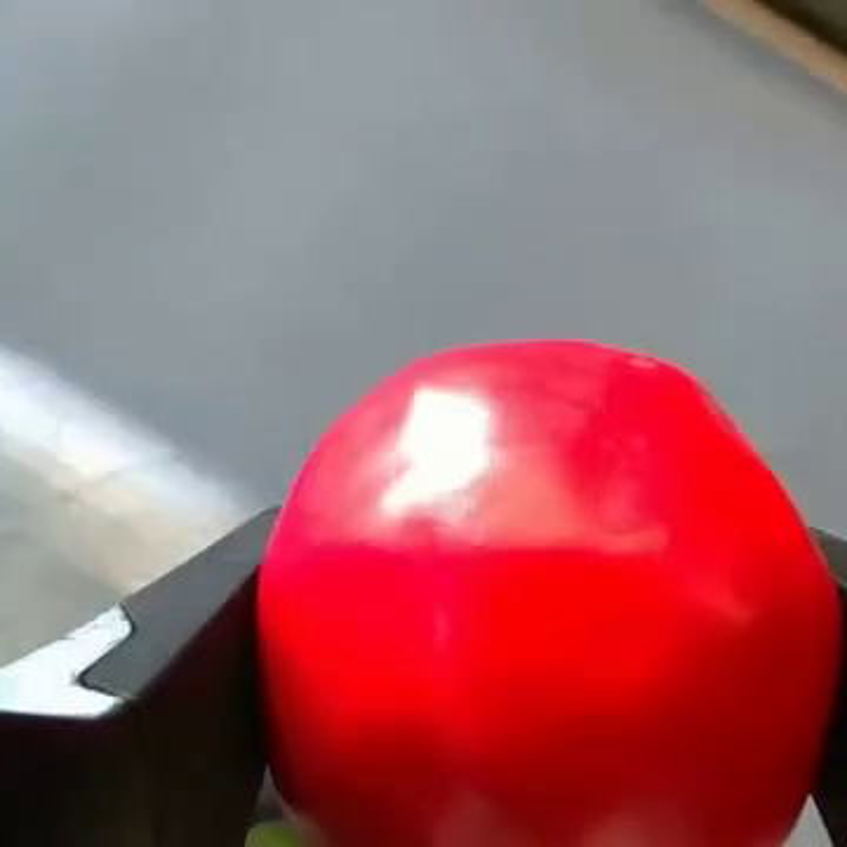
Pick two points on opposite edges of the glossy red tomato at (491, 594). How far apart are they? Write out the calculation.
Physical span ≈ 5.7 cm
Edges: (259, 594), (834, 594)
Span in the image = 834 − 259 = 575 px
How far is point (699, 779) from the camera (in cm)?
6.4
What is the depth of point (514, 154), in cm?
27.5
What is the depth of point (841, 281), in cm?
27.8
